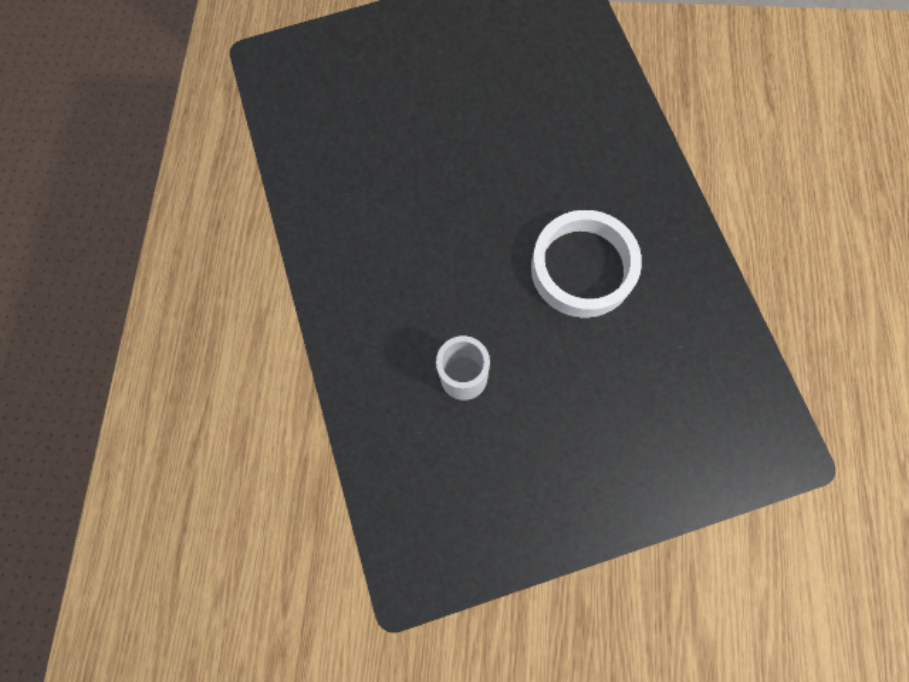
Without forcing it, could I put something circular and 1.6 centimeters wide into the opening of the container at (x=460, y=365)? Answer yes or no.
Yes.

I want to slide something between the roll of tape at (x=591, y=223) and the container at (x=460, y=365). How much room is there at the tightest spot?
8.2 centimeters.

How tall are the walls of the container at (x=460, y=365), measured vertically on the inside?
5.5 centimeters.

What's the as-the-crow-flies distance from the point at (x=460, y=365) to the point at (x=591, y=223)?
17.7 centimeters.

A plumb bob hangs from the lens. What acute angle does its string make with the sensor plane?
75°.

